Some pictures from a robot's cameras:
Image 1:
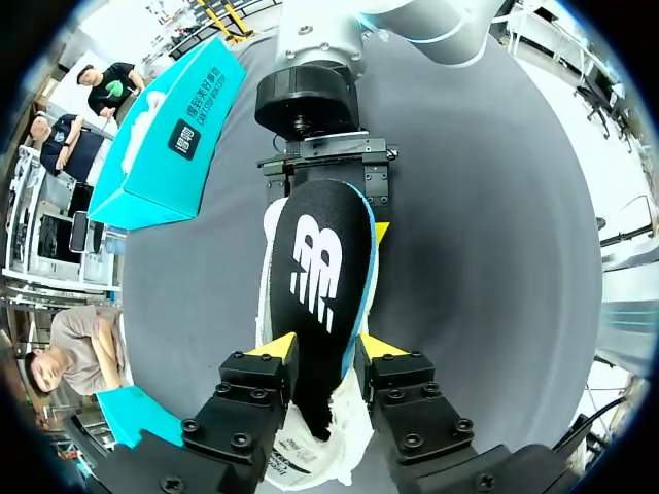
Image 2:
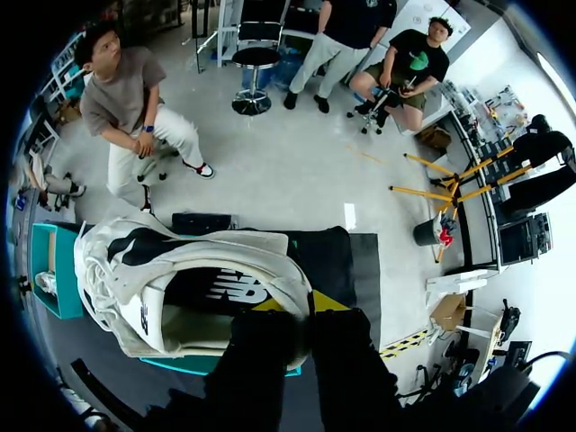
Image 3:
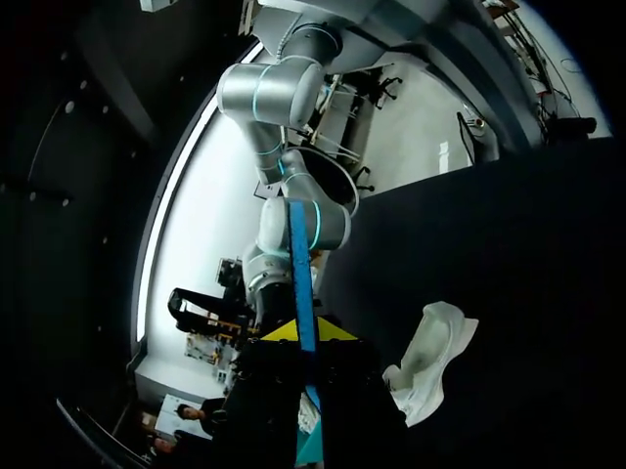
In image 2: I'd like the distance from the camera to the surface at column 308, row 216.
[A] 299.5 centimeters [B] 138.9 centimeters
B
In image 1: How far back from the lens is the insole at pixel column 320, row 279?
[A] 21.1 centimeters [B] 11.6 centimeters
B
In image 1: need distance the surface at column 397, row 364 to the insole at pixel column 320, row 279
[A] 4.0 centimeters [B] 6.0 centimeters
B
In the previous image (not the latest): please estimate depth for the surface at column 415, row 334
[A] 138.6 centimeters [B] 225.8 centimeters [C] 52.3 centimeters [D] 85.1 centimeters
A
